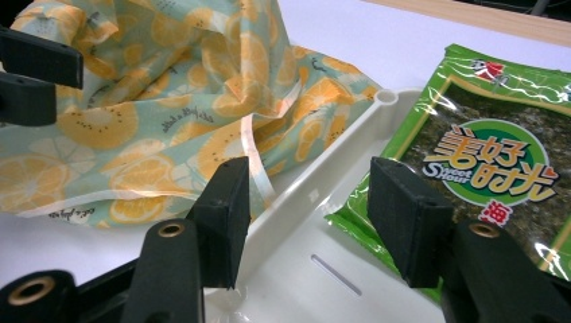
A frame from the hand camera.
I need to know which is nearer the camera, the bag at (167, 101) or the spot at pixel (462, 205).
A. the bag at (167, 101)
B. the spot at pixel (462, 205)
B.

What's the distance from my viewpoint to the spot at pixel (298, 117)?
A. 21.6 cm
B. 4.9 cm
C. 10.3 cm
A.

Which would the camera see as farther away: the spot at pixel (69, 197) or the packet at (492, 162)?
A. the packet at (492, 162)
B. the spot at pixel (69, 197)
B.

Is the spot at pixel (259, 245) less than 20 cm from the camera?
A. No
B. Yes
B.

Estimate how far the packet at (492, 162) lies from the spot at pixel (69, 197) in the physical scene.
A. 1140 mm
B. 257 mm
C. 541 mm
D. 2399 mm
B.

